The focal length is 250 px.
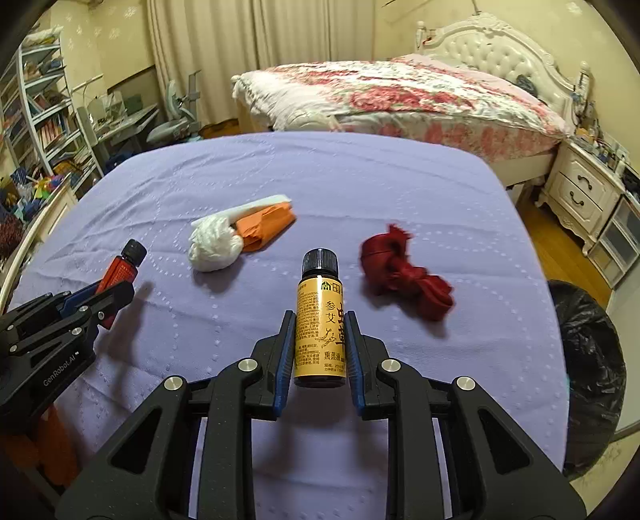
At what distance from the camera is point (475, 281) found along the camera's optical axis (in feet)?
0.51

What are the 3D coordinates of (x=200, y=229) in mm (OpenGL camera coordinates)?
(-84, 20, -157)

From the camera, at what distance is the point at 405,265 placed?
14.8cm

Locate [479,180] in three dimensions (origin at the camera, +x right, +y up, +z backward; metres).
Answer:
(0.194, 0.095, -0.245)

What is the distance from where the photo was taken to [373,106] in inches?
19.41

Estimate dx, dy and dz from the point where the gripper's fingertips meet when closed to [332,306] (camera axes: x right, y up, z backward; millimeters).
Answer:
(4, 14, 17)

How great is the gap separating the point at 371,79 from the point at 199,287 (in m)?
0.94

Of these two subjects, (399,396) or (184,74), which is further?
(184,74)

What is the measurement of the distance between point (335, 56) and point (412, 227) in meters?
3.01

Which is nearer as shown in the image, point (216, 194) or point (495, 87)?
point (216, 194)

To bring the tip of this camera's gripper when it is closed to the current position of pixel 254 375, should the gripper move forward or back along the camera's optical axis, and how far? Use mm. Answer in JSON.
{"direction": "back", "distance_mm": 57}

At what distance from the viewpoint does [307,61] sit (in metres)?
2.10

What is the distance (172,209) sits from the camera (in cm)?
24.5

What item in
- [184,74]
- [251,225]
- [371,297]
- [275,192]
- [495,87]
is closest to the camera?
[371,297]

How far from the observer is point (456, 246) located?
179 millimetres

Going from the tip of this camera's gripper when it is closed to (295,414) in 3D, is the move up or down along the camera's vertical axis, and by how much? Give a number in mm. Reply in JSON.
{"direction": "down", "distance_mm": 46}

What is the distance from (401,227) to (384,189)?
0.06 meters

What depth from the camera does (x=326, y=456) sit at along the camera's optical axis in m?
0.10

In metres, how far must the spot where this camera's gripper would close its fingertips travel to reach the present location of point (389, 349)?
0.04

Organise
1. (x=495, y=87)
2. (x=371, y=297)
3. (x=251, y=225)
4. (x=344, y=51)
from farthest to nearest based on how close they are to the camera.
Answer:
(x=344, y=51) → (x=495, y=87) → (x=251, y=225) → (x=371, y=297)

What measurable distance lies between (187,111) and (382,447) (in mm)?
2366

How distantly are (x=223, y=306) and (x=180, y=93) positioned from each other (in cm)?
279.0

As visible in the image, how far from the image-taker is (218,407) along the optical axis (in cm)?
5.5

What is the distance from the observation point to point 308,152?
0.30 m

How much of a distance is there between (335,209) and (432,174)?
0.432 feet

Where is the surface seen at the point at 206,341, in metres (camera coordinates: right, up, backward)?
(-0.074, -0.054, -0.141)

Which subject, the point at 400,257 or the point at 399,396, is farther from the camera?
the point at 400,257
